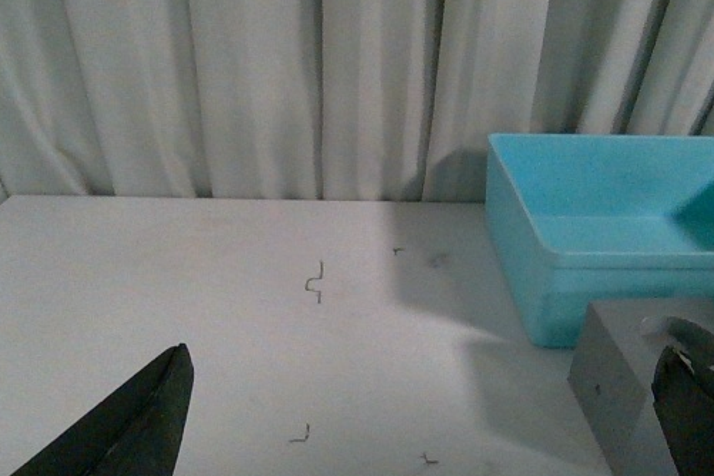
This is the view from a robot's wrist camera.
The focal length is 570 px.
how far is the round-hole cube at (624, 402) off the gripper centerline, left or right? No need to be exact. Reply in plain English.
Should be 159 mm to the right.

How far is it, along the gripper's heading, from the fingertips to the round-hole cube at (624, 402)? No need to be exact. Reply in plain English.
178 mm forward.

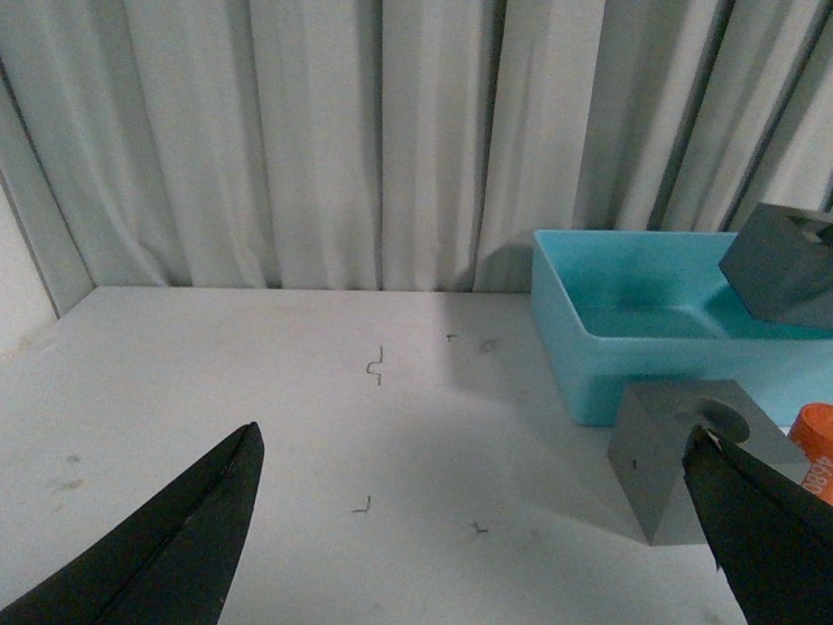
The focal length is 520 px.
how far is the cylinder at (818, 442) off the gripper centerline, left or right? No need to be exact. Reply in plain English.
Should be 272 mm to the right.

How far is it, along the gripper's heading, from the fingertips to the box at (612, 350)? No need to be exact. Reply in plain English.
278 mm forward.

